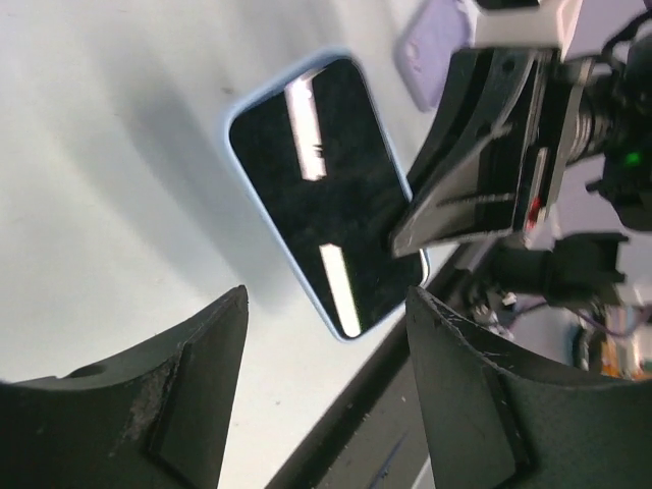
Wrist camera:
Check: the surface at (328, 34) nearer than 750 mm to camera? yep
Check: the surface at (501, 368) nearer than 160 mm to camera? yep
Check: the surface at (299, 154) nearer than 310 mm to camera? yep
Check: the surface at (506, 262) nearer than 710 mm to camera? yep
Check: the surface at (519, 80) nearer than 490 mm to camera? yep
